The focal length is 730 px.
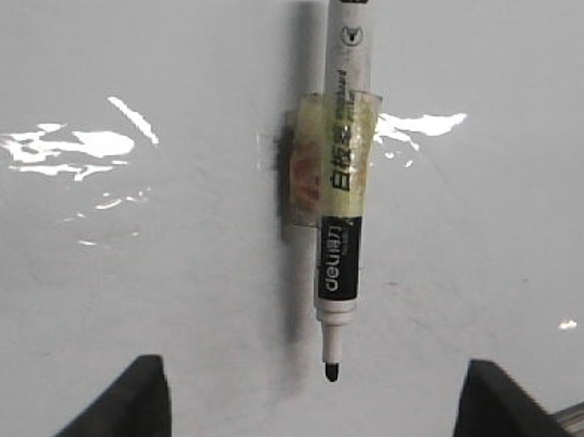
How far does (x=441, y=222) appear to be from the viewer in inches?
11.69

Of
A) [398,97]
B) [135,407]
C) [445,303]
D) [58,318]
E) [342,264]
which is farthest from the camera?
[445,303]

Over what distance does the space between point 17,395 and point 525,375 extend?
0.740ft

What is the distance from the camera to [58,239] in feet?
0.711

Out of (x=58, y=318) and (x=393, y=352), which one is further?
(x=393, y=352)

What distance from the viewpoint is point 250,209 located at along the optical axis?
249mm

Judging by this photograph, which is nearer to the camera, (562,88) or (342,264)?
(342,264)

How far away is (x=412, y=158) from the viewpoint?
283 millimetres

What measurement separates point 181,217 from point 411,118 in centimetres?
9.9

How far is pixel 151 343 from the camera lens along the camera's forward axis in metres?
0.237

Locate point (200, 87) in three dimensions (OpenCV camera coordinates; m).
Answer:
(-0.029, -0.041, 0.232)

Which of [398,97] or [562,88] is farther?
[562,88]

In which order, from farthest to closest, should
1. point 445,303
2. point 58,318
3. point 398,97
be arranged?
point 445,303 → point 398,97 → point 58,318

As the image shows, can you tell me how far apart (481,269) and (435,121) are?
7.1 cm

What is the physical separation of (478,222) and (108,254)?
0.158 metres

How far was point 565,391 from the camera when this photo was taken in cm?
36.0

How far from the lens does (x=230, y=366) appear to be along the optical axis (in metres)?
0.254

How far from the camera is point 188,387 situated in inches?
9.72

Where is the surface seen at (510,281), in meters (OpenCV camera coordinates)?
(0.097, 0.028, 0.325)

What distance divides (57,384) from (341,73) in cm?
12.7

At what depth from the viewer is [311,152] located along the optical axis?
0.240 meters

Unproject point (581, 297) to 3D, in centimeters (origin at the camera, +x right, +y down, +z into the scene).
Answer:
(14.0, 3.8, 35.5)

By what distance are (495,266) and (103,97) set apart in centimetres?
18.4
